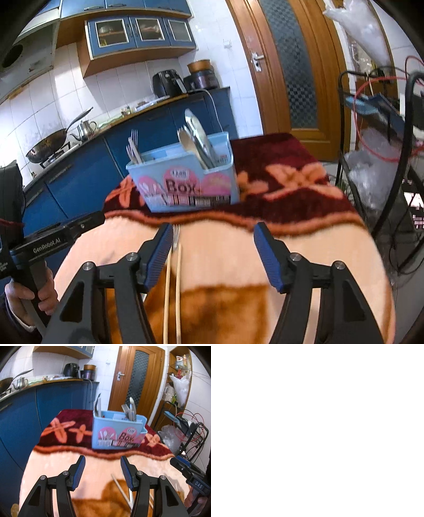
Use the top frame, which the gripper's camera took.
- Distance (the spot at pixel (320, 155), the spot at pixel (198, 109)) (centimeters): 113.7
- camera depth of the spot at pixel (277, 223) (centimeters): 21.0
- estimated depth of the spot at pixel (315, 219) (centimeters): 19.2
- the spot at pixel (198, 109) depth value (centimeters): 115.6
